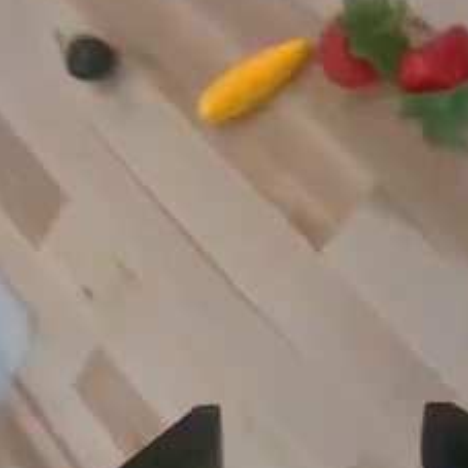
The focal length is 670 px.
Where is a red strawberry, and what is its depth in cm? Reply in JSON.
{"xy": [444, 64], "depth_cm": 24.6}
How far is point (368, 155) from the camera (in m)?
0.296
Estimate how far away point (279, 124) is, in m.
0.317
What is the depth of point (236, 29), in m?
0.323
